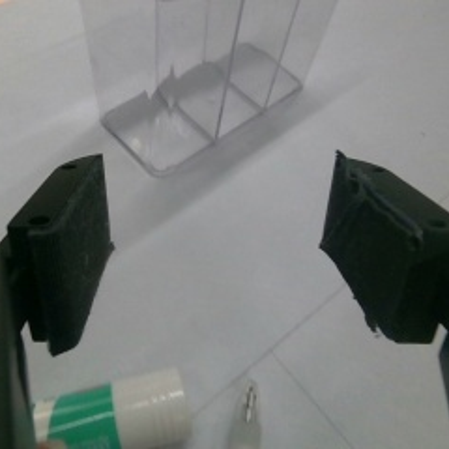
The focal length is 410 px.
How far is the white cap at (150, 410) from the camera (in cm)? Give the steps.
Physical span ~ 2.5 cm
Opposite edges: (116, 418), (186, 403)
Span in the image = sqrt((186 - 116)**2 + (418 - 403)**2) = 72 px
Depth = focal length * physical span / span in the image = 410 * 2.5 / 72 = 14.2 cm
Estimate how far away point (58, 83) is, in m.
0.26
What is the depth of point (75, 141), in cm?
23.2
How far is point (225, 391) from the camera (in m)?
0.17
